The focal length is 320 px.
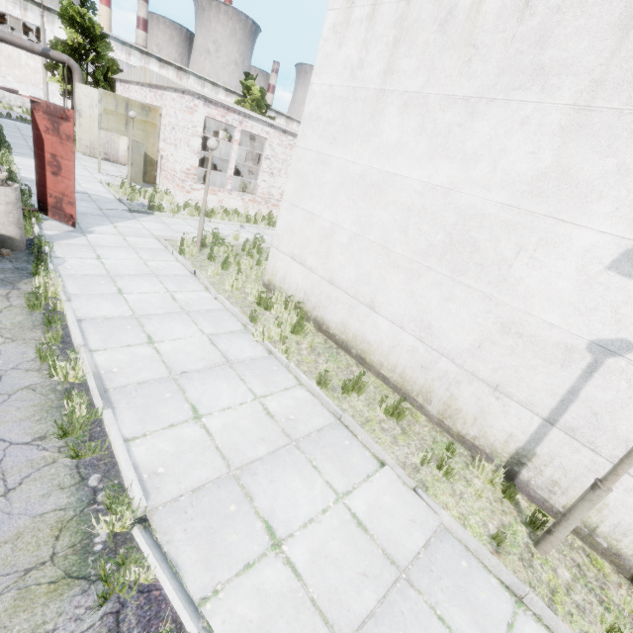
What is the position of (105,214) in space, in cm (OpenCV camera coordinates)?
(-759, -368, 1138)

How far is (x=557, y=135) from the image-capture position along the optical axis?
4.38 m

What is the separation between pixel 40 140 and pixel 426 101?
389 inches

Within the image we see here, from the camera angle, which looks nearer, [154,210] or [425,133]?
[425,133]

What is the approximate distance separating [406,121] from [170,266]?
693cm

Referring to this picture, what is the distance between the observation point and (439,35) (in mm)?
5359

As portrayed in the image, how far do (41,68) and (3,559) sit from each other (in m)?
49.0

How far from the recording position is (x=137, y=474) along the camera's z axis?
11.8 ft

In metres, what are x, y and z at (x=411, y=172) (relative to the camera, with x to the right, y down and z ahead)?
(1.79, -2.69, 5.93)

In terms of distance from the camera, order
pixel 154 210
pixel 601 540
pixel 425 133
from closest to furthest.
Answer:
1. pixel 601 540
2. pixel 425 133
3. pixel 154 210

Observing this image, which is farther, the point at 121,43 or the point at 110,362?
the point at 121,43

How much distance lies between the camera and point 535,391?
4836 mm

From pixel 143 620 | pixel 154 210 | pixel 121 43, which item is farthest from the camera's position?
pixel 121 43

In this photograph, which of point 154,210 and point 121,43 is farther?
point 121,43

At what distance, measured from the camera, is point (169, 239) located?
10.9 metres

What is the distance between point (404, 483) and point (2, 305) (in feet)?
23.6

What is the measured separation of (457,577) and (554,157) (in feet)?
18.1

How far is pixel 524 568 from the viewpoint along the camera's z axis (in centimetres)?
396

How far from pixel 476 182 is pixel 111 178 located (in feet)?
61.2

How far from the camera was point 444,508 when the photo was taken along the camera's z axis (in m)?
4.39

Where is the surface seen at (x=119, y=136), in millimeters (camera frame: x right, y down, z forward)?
(-12878, -11716, 20656)

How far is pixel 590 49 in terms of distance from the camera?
4062mm

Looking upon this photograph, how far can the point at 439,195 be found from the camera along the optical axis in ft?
18.4
